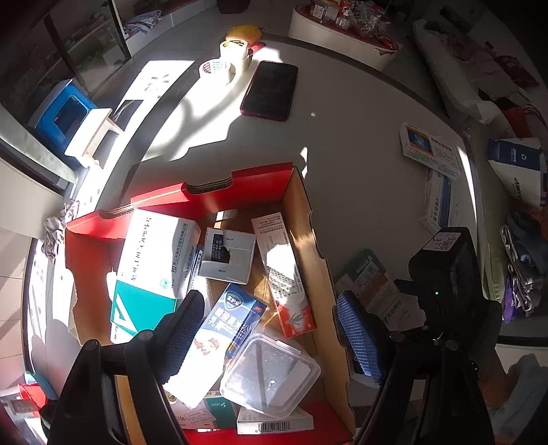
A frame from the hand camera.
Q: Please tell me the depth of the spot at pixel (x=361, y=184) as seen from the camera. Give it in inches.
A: 9.6 in
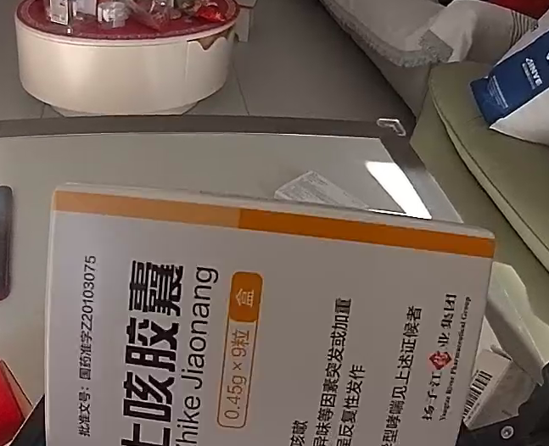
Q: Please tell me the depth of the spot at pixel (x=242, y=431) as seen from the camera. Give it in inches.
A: 3.3 in
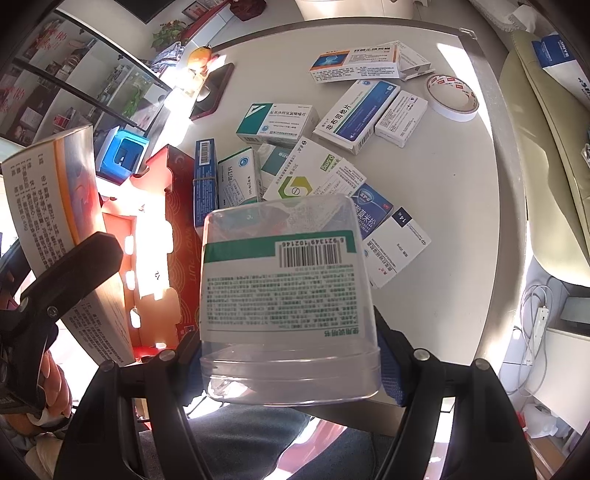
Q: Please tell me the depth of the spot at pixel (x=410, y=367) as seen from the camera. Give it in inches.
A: 2.9 in
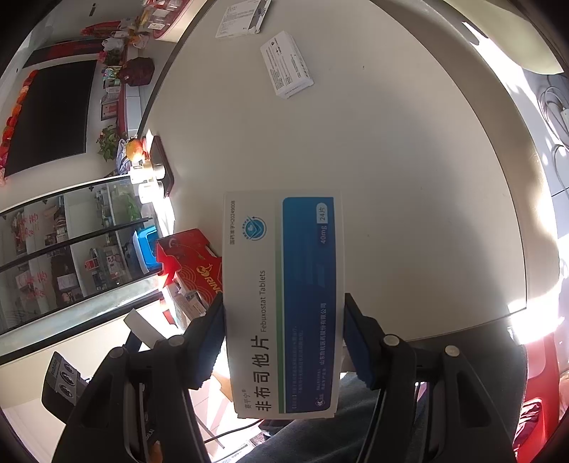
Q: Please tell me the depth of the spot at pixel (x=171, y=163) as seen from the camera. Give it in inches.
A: 18.2 in
